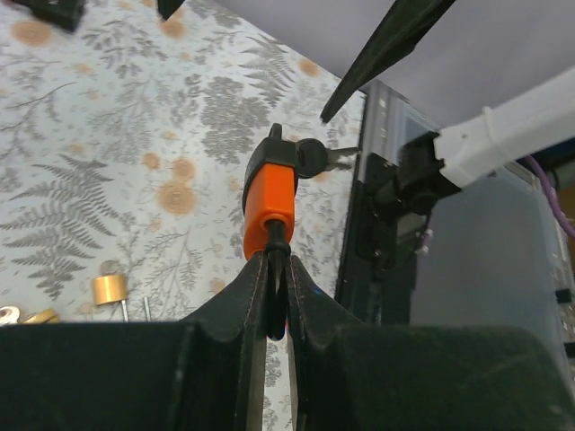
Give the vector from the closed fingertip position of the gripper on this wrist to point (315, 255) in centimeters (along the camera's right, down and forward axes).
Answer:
(4.9, 3.2, 33.1)

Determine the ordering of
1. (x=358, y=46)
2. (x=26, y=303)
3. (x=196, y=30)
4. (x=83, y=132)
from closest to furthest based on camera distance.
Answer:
1. (x=26, y=303)
2. (x=83, y=132)
3. (x=196, y=30)
4. (x=358, y=46)

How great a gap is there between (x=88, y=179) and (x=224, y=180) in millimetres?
157

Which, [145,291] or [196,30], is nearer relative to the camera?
[145,291]

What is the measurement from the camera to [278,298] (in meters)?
0.120

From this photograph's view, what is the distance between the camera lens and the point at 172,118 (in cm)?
46.2

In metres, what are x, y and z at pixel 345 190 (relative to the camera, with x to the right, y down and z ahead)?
(0.102, -0.044, 0.552)

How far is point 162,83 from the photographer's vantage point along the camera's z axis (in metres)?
0.476

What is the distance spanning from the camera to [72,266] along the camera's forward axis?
34.5cm

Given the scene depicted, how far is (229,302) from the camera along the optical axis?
0.091 meters

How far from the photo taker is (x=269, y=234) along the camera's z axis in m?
0.140

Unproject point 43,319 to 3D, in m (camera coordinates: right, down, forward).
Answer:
(-0.209, 0.088, 0.307)

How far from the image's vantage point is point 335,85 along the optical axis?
25.34 inches

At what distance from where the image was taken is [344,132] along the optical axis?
60.7 centimetres

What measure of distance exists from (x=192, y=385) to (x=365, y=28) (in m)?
0.694

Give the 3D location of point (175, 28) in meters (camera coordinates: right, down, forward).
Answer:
(-0.157, -0.286, 0.524)

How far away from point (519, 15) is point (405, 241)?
1.328 ft

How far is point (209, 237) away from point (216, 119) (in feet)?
0.580

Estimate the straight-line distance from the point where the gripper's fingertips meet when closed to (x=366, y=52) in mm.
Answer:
97

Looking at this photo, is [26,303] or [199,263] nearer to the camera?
[26,303]

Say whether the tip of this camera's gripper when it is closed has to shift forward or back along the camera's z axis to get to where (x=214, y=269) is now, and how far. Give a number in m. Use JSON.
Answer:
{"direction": "forward", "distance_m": 0.259}

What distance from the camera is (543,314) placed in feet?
2.185

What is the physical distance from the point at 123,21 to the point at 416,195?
468 millimetres

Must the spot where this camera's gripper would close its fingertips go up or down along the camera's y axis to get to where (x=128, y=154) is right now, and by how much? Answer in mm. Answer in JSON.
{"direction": "up", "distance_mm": 94}

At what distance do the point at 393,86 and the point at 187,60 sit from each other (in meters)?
0.419

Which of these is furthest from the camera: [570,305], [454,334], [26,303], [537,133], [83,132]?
[570,305]

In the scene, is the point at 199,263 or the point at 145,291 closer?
the point at 145,291
